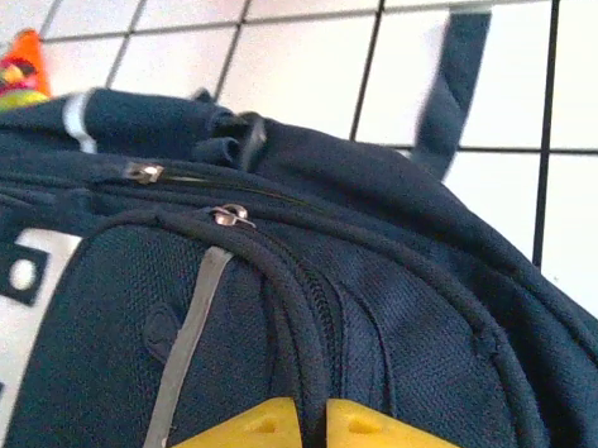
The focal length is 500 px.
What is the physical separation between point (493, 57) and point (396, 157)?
0.132 m

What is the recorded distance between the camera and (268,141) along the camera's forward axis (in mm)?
227

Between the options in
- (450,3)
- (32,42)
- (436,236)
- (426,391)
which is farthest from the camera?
(32,42)

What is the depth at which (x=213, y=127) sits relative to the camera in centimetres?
24.1

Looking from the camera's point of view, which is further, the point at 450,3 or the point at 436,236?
the point at 450,3

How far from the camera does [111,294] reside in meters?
0.166

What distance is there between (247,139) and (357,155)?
57mm

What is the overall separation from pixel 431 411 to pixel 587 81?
213 mm

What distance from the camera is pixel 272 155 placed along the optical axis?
0.729ft

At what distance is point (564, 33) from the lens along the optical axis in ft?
0.894

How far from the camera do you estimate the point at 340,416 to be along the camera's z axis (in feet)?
0.268

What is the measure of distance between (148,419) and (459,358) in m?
0.089

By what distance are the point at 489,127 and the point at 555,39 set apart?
63 mm

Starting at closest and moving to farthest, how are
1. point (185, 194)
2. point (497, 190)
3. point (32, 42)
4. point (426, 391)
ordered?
1. point (426, 391)
2. point (185, 194)
3. point (497, 190)
4. point (32, 42)

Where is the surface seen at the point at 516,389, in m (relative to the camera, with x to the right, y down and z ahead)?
(0.054, 0.041, 0.121)

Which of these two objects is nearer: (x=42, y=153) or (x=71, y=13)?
(x=42, y=153)

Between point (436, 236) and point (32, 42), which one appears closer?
point (436, 236)

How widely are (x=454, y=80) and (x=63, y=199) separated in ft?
0.698

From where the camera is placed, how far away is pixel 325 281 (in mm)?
135

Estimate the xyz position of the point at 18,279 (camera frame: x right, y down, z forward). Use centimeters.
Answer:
(-12.8, 2.5, 22.4)

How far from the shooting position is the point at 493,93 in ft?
0.890

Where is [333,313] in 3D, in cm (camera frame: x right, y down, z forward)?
(0.9, 2.3, 12.7)

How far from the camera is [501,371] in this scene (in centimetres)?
12.5
